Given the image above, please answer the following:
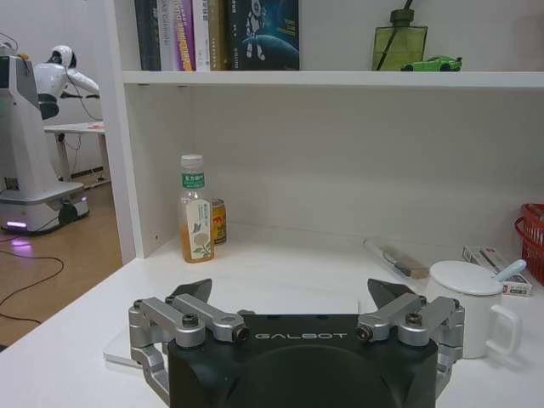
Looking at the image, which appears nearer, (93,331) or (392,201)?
(93,331)

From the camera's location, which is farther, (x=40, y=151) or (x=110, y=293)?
(x=40, y=151)

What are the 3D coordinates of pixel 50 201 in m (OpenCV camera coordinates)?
(-1.744, -0.044, 2.579)

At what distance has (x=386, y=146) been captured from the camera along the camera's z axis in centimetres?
70.2

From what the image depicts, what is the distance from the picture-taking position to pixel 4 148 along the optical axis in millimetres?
2389

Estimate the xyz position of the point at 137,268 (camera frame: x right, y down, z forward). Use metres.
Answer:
(-0.254, 0.113, 0.618)

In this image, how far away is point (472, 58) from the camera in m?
0.62

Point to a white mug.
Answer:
(467,307)

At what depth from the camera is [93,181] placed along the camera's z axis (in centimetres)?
400.8

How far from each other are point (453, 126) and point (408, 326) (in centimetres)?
64.4

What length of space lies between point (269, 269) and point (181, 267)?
0.543ft

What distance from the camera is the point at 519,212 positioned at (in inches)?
26.61

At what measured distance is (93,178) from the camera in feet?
13.55

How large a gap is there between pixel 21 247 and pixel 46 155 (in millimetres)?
718

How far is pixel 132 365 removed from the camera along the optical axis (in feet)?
1.28

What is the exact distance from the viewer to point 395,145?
69.7 cm

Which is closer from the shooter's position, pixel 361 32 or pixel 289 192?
pixel 361 32

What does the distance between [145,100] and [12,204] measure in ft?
8.29
